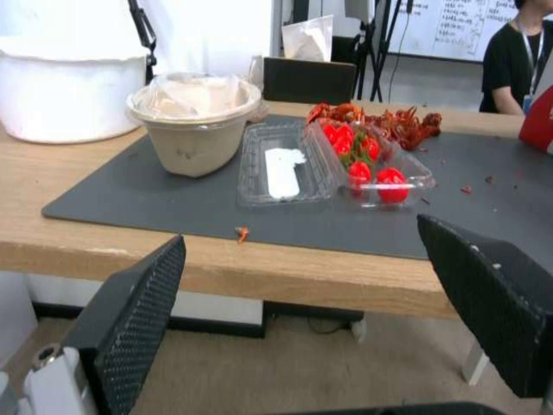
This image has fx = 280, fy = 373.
Prompt: Would the shallow beige bowl near (192,132) be more than 70 centimeters from the camera in this shot? True or false?
Response: False.

Prompt: what depth is the big white bowl near (69,93) at
Tell me briefly.
Response: Somewhere near 36.4 centimeters.

Prompt: If I drew a straight line from the big white bowl near (69,93) to the shallow beige bowl near (192,132), how long would it be? Tell me briefly.
Response: It's about 20.9 centimeters.

Prompt: Is distance camera to the spot at (183,204) smaller than 70 centimeters? True or false?
Response: True.

Prompt: Say the depth of the spot at (144,254). Tell me briefly.
Response: The spot at (144,254) sits about 22.3 centimeters away.

